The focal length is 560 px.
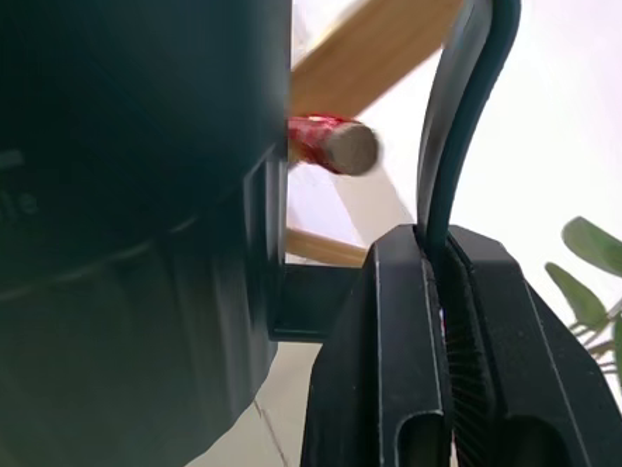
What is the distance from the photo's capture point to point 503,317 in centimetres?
6.8

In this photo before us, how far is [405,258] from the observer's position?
0.255ft

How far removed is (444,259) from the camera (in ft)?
0.275

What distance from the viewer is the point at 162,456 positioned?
106 mm

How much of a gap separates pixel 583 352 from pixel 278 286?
57 mm

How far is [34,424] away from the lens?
86 mm

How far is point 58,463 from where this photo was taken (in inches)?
3.74

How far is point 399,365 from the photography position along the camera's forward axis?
62mm

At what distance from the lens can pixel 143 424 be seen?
0.095 metres

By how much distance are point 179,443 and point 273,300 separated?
0.032 m

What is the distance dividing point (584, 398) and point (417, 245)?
3.2 centimetres

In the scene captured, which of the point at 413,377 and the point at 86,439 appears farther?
the point at 86,439

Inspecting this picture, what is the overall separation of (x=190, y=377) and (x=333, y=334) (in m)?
0.032

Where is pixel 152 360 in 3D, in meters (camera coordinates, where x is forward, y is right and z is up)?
(0.085, -0.023, -0.019)

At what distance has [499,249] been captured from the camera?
79 millimetres

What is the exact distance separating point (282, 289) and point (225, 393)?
22 millimetres

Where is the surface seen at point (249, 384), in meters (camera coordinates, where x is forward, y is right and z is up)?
(0.111, -0.012, -0.029)

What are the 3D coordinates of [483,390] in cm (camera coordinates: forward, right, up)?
(6.2, 1.9, -1.8)

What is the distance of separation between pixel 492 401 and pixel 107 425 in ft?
0.203
